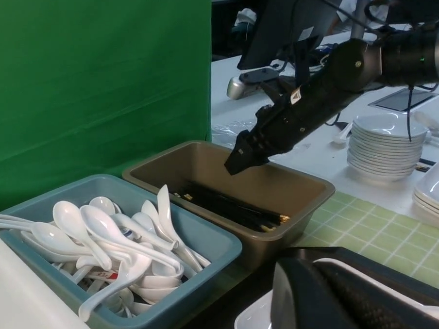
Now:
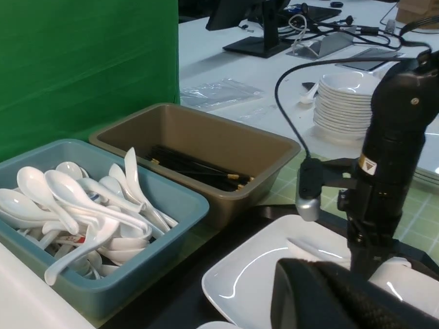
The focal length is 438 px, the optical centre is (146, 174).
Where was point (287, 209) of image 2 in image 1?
[322, 252]
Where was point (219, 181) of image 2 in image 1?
[252, 221]
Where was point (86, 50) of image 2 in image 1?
[122, 90]
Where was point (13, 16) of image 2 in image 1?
[56, 58]
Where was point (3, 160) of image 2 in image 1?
[39, 194]
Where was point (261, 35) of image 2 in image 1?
[292, 74]
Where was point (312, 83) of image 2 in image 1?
[345, 123]
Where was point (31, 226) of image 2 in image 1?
[65, 260]
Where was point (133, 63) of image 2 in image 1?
[167, 102]
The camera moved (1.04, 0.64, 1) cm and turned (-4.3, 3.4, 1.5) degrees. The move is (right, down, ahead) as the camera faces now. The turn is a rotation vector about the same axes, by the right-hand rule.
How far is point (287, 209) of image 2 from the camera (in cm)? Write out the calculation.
Same point in image 1: (322, 252)
Lens distortion: small
With the camera's turn undone = (322, 252) rotated by (4.3, -3.4, -1.5) degrees = (292, 213)
Shift in x = 292 - 287 = 5 px, too small to triangulate
Depth ~ 70.1 cm
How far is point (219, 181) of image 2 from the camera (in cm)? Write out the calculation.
Same point in image 1: (252, 221)
Lens distortion: small
With the camera's turn undone = (252, 221) rotated by (4.3, -3.4, -1.5) degrees = (225, 185)
Shift in x = 225 - 219 = 6 px, too small to triangulate
Depth ~ 78.8 cm
